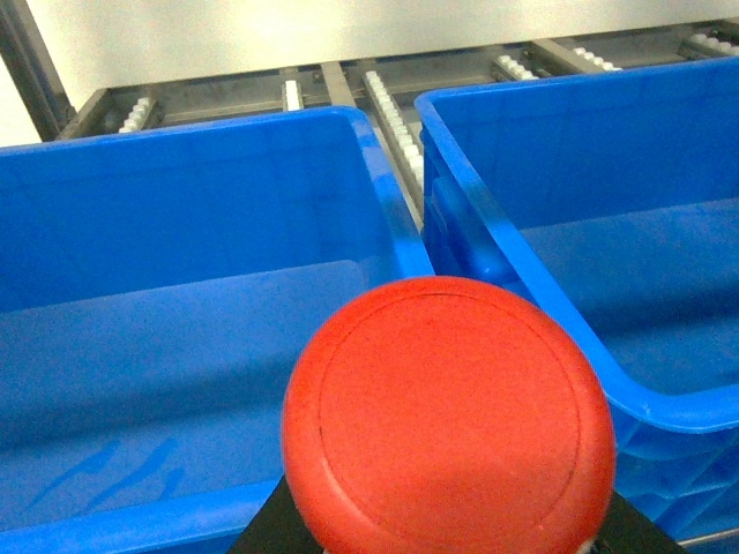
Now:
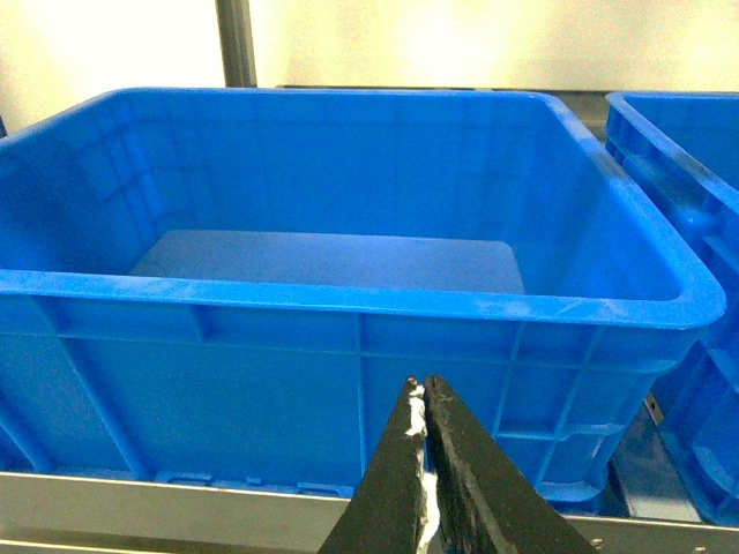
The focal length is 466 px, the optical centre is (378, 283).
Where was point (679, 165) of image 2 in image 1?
[472, 203]
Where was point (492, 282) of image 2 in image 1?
hidden
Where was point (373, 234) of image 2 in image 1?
[210, 278]
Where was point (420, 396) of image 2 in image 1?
out of view
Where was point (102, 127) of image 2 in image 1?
out of view
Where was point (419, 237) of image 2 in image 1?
[261, 271]
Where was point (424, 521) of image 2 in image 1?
out of view
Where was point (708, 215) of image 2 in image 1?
[502, 263]
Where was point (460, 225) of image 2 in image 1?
[300, 252]
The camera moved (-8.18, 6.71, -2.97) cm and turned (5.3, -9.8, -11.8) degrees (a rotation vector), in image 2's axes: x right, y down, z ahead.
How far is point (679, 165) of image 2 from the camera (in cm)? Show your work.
Match in image 1: (472, 203)
Lens distortion: small
Without the rotation = (472, 203) rotated by (-5.3, 9.8, 11.8) degrees = (568, 274)
Parallax in x = 568 − 679 = -111 px
Pixels from centre = 568 − 378 = 190 px
Depth = (focal length × move right − pixels from centre × move ahead) / parallax = (466 × (-8.18) − 190 × (-2.97)) / (-111) = (-3811.88 − (-564.3)) / (-111) = -3247.58 / (-111) = 29.3 cm
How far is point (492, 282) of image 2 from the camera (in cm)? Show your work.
Match in image 1: hidden, so can't triangulate
Depth ≈ 44.4 cm
